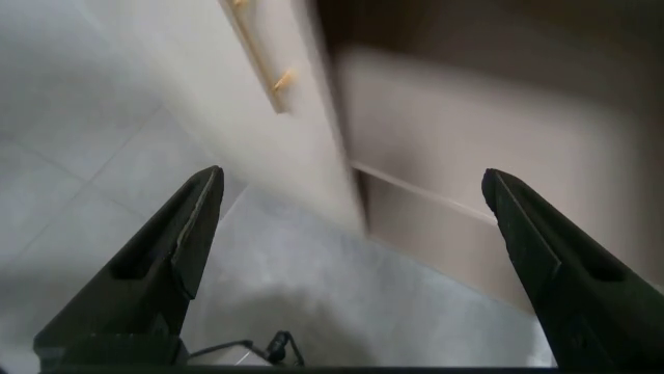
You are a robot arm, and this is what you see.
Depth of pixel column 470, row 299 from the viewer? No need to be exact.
That's 78 centimeters.
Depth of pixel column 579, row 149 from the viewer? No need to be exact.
That's 44 centimeters.
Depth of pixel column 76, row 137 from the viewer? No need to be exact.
That's 58 centimeters.
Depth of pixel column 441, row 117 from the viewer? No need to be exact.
That's 49 centimeters.
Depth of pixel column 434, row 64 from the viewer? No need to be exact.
That's 54 centimeters.
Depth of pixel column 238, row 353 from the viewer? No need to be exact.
That's 57 centimeters.
